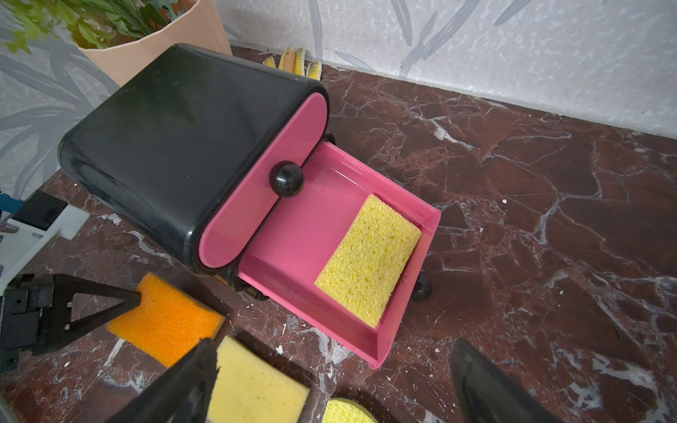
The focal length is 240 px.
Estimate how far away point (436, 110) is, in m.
0.42
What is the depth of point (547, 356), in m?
0.25
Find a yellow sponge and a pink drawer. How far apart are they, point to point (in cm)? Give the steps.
Yellow sponge: at (369, 259), depth ≈ 26.7 cm
Pink drawer: at (304, 234), depth ≈ 27.9 cm
Difference across the image ≈ 7.8 cm
Depth difference = 27.9 - 26.7 = 1.2 cm
Distance = sqrt(difference across the image^2 + depth difference^2) = sqrt(7.8^2 + 1.2^2) = 7.9 cm
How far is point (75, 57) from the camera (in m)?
0.50
